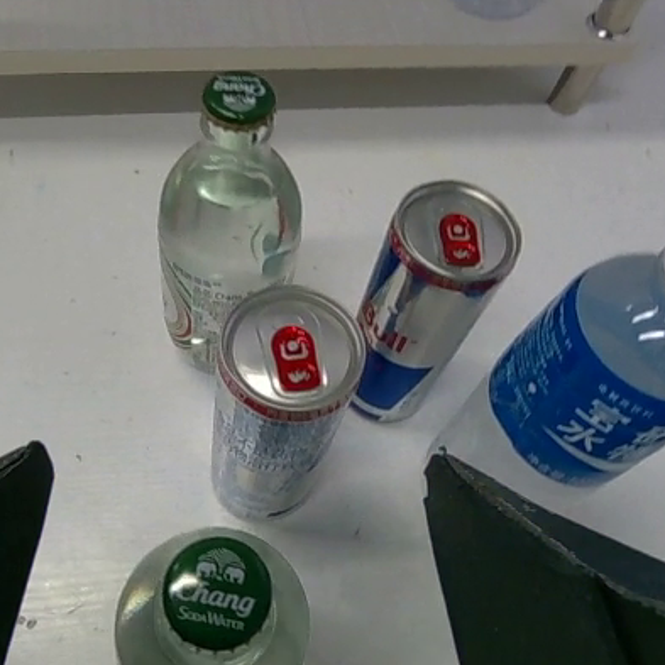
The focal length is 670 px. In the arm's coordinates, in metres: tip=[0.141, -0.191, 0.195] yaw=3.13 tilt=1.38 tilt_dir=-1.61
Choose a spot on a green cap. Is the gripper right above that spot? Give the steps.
Green cap: at (217, 586)
Going straight down, the gripper lands at: (201, 612)
Offset right in the picture ≈ -0.002 m
Offset up in the picture ≈ -0.022 m, after correcting for the viewing angle (in raw pixels, the point is above the landing spot)
Picture right, in the arm's axes = (cos(yaw), sin(yaw)) = (cos(3.13), sin(3.13)) = (-1.000, 0.012)
Picture up, in the arm's axes = (-sin(yaw), cos(yaw)) = (-0.012, -1.000)
Move = offset right · picture right + offset up · picture up = -0.002 · (-1.000, 0.012) + (-0.022) · (-0.012, -1.000) = (0.002, 0.022) m
New position = tip + move = (0.141, -0.191) + (0.002, 0.022) = (0.143, -0.169) m
Distance to move = √(0.002² + 0.022²) = 0.022 m
Lined up (within 0.02 m)? 0.022 ≥ 0.02, so no
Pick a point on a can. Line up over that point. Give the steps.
Can: at (450, 249)
Going straight down, the gripper lands at: (201, 612)
Offset right in the picture ≈ 0.086 m
Offset up in the picture ≈ 0.117 m
Picture right, in the arm's axes = (cos(yaw), sin(yaw)) = (cos(3.13), sin(3.13)) = (-1.000, 0.012)
Picture up, in the arm's axes = (-sin(yaw), cos(yaw)) = (-0.012, -1.000)
Move = offset right · picture right + offset up · picture up = 0.086 · (-1.000, 0.012) + 0.117 · (-0.012, -1.000) = (-0.087, -0.116) m
New position = tip + move = (0.141, -0.191) + (-0.087, -0.116) = (0.054, -0.307) m
Distance to move = √((-0.087)² + (-0.116)²) = 0.145 m
Already lined up (within 0.02 m)? 0.145 ≥ 0.02, so no
